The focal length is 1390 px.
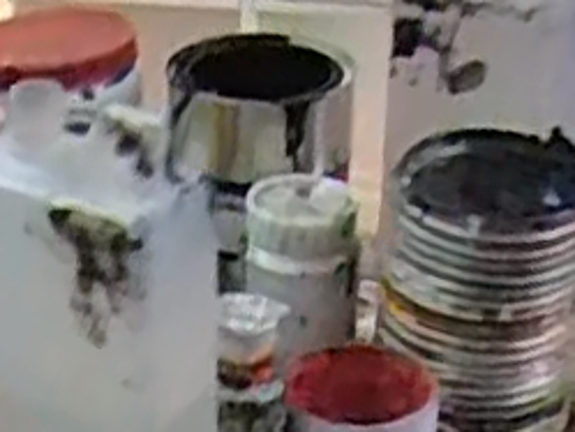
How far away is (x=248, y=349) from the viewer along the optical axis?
639mm

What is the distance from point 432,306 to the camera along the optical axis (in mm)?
714

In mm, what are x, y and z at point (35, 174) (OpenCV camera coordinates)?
(-102, -17, 565)

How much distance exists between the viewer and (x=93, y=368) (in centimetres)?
58.5

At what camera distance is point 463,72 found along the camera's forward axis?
2.617 feet

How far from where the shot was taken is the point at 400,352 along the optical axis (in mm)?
741

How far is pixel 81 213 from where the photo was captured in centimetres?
54.8

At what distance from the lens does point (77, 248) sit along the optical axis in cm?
55.5

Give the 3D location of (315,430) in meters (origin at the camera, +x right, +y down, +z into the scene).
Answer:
(0.014, 0.106, 0.682)

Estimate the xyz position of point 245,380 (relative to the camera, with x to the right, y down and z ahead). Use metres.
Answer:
(-0.019, 0.076, 0.647)

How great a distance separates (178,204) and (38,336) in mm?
87

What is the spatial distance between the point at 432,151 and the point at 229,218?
0.134 metres

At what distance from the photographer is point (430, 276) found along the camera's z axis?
0.706 m

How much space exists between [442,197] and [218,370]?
0.140 m

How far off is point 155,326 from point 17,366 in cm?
7.5

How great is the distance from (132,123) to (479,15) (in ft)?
0.926

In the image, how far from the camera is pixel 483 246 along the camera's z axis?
0.680 m
